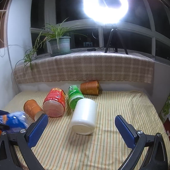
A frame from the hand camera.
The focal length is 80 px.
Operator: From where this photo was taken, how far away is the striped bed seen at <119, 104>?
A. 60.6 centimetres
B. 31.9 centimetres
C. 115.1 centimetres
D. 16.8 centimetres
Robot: B
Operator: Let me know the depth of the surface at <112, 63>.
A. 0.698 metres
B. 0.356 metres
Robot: B
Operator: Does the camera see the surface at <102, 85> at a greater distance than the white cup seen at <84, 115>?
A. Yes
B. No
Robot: A
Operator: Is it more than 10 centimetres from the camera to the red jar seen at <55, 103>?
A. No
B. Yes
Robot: B
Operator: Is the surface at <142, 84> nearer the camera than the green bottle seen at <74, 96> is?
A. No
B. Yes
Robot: A
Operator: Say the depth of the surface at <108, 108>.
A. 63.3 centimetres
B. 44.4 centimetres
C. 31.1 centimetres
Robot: C
